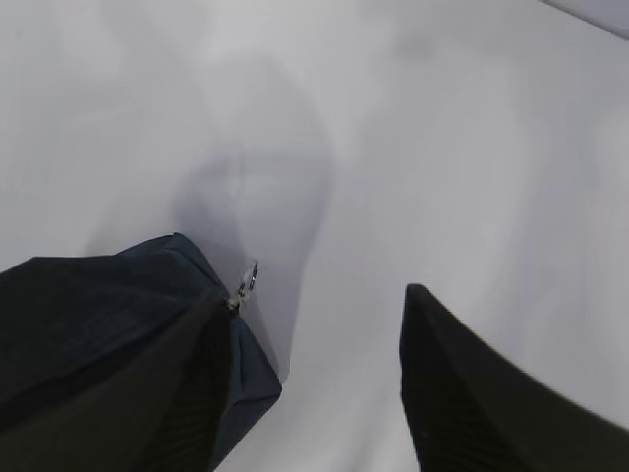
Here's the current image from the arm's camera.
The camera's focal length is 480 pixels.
Measure how far the bag at (x=134, y=369) is from the gripper's fingertips. Tell me briefly. Measured at the fingertips, my distance to the bag at (x=134, y=369) is 49 mm.
